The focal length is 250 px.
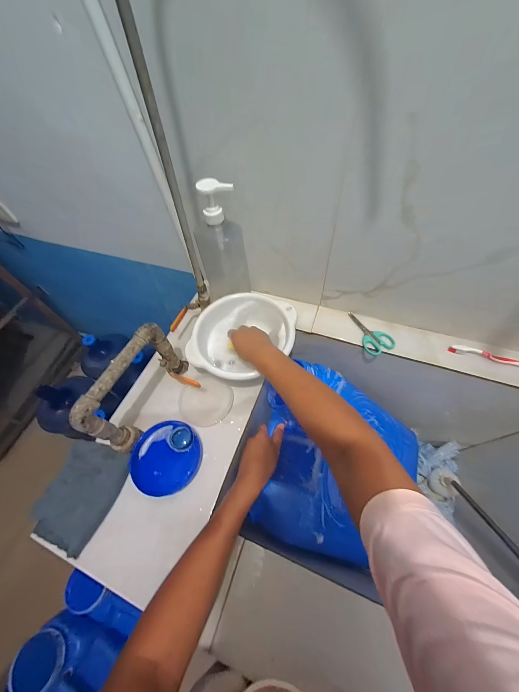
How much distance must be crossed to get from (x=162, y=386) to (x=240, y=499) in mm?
289

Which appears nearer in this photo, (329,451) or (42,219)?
(329,451)

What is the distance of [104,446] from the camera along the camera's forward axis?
483mm

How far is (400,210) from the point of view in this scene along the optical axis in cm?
39.5

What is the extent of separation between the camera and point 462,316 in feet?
1.716

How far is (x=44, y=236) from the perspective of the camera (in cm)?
98.9

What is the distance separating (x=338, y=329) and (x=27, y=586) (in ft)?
6.078

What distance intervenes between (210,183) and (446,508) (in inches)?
40.28

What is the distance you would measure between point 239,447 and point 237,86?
580 millimetres

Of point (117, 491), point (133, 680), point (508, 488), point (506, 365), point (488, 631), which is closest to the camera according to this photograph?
point (488, 631)

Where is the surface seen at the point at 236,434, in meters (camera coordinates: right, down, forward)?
(-0.043, 0.168, 0.482)

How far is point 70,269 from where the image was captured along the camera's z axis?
1209 millimetres

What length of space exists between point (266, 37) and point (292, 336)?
41.8cm

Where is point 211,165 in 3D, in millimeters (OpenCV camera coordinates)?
(-87, -325, 455)

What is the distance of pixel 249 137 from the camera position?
409 mm

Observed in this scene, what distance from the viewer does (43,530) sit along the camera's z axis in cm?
41.7

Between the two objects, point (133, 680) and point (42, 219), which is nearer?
point (133, 680)

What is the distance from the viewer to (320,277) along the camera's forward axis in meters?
0.565

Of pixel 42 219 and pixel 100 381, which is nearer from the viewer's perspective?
pixel 100 381

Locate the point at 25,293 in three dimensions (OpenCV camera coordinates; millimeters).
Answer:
(-1288, -290, 1391)

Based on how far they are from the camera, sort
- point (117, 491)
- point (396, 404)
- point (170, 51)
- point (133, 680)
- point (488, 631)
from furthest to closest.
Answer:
point (396, 404) > point (117, 491) > point (170, 51) > point (133, 680) > point (488, 631)

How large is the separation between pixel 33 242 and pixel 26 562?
150.1 centimetres

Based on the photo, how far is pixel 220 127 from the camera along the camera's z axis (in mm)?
410
